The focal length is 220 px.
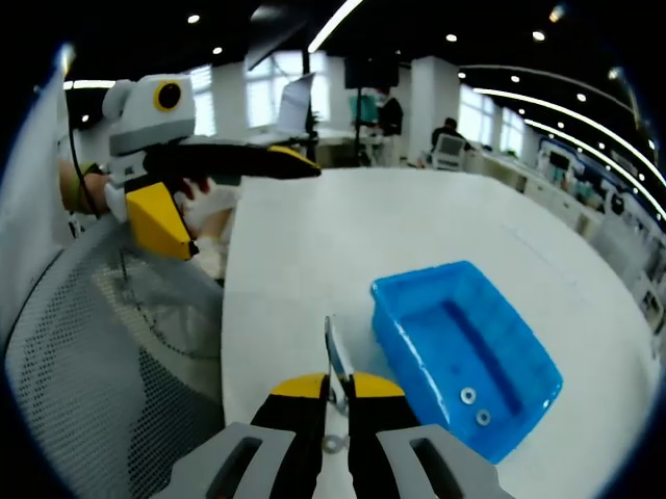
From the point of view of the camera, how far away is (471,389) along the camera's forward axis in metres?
0.145

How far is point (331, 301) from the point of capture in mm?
234

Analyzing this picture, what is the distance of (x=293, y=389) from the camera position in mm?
82

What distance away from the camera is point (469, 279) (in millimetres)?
200

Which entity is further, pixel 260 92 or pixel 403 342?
pixel 260 92

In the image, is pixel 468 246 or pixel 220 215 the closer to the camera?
pixel 468 246

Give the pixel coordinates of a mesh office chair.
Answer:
(93,364)

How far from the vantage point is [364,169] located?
27.33 inches

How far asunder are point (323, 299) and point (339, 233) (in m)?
0.145

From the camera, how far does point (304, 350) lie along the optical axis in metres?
0.186

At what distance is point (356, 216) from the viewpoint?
0.397m

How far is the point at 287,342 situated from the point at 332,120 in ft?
14.119

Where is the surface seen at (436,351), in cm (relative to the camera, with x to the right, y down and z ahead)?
(9.4, 8.0, 18.1)

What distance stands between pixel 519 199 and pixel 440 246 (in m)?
0.727

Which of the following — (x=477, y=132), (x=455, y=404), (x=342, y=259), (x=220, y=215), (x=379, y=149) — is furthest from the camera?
(x=477, y=132)

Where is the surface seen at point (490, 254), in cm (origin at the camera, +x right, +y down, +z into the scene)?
(27.0, -2.2, 31.6)

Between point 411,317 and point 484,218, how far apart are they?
0.392m

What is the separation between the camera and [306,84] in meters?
0.555

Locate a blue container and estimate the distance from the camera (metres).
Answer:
(468, 352), 0.176 metres
